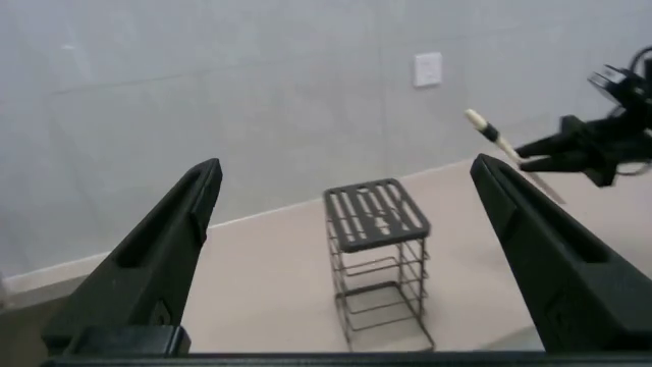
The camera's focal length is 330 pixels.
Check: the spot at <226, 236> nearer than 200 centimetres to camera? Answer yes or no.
Yes.

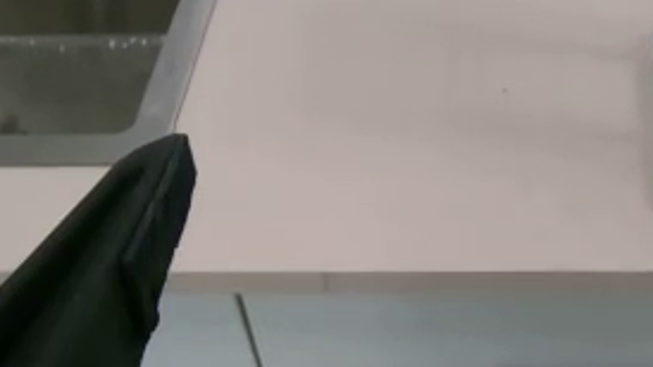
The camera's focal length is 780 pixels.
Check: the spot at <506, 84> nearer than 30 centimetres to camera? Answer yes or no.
No.

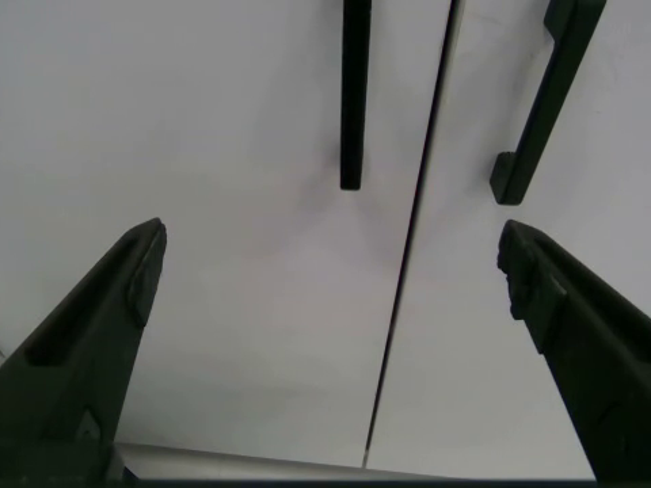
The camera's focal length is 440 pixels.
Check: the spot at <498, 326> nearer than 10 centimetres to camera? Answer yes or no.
No.

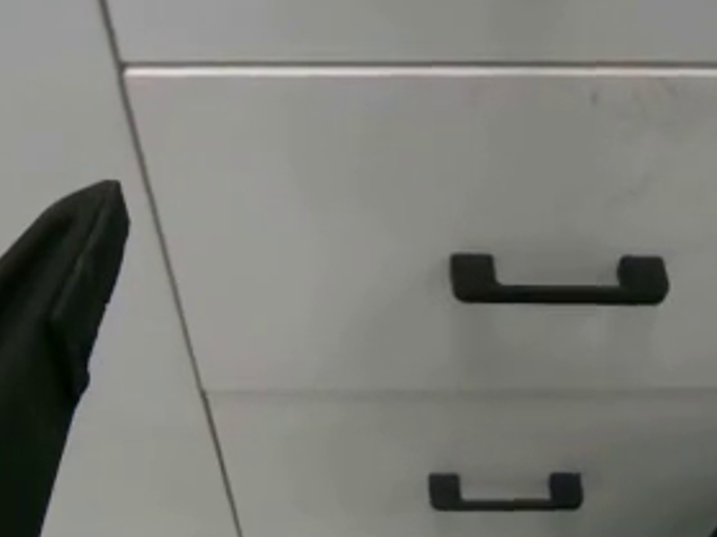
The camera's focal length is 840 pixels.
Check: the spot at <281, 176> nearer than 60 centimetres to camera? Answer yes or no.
Yes.

